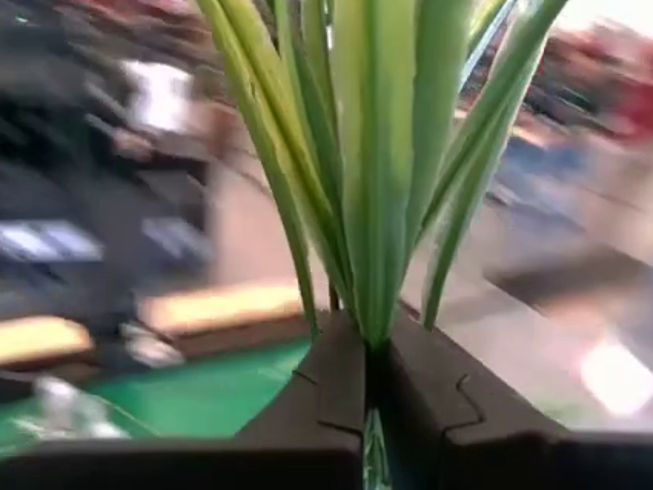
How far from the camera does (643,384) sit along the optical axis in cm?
235.9

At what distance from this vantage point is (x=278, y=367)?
0.786 m

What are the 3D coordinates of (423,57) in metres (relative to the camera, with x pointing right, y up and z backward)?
(0.017, 0.033, -0.088)

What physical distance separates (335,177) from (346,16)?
2.8 centimetres

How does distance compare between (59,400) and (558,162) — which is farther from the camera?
(558,162)

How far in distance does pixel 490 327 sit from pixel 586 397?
0.540 metres

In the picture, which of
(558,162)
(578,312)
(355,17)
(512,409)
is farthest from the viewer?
(558,162)

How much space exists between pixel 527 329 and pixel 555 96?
6.574ft

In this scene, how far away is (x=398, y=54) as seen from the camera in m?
0.086

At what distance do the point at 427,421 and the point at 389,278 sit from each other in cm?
3.5

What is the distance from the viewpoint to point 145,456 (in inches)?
1.34

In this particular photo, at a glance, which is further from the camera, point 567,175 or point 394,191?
point 567,175

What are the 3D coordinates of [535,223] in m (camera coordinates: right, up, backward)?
(1.520, 0.157, -3.694)

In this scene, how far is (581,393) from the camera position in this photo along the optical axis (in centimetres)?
221.0

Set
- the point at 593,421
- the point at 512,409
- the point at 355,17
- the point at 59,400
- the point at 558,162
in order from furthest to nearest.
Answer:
the point at 558,162 > the point at 593,421 > the point at 59,400 > the point at 355,17 > the point at 512,409

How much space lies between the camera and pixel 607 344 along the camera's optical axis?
261.7 cm

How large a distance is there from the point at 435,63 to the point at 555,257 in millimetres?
3820

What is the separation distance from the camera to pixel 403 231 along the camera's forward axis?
3.68 inches

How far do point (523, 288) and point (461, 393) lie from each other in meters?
3.236

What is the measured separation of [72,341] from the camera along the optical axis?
755 mm

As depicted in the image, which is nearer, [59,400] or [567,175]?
[59,400]

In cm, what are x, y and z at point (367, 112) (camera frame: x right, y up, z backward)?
(0.7, 2.3, -8.8)

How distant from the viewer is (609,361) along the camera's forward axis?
8.156 feet
